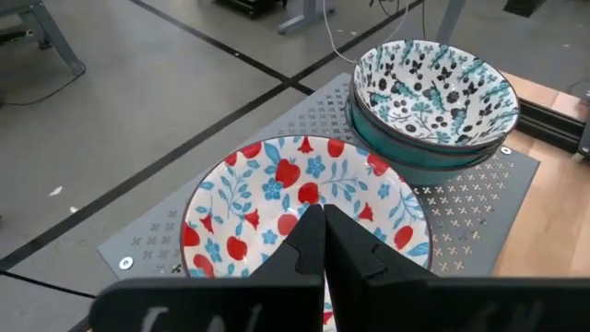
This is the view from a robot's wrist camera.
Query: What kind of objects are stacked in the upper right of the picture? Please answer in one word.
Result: Bowls
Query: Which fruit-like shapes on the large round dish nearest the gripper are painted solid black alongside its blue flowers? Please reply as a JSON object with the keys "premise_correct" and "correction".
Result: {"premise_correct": false, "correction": "The fruit-like shapes on the large round dish are red, not black."}
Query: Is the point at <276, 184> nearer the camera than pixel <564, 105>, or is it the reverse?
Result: the point at <276, 184>
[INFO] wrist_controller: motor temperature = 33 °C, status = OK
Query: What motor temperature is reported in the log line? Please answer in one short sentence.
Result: The reported motor temperature is 33 °C.
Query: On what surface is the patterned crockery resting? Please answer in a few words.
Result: A grey, perforated metal panel
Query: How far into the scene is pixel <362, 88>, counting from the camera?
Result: 0.242 m
